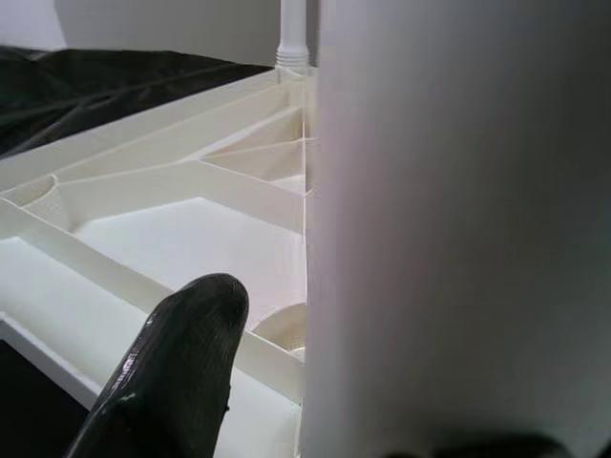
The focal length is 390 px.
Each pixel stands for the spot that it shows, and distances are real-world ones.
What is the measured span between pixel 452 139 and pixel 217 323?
0.060 metres

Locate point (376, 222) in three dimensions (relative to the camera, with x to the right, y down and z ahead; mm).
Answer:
(9, 0, 50)

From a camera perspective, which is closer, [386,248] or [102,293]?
[386,248]

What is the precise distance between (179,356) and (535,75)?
0.066m

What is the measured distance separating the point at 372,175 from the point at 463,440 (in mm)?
45

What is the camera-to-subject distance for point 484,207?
0.153 ft

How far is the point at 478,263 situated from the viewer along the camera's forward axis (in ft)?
0.157

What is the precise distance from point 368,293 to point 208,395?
1.69 inches

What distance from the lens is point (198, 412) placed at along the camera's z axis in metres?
0.071

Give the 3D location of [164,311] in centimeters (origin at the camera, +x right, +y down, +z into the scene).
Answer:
(-2.7, 1.7, 7.4)

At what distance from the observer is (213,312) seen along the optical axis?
8.1cm

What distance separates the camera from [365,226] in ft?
0.168

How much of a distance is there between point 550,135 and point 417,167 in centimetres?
1.4

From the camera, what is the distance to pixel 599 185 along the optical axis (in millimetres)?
44

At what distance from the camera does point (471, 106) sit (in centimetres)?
4.4

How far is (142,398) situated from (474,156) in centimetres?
6.0

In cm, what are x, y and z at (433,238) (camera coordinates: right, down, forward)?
(1.6, 0.2, 4.8)

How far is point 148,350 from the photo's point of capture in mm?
66

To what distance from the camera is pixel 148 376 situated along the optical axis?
0.062 metres
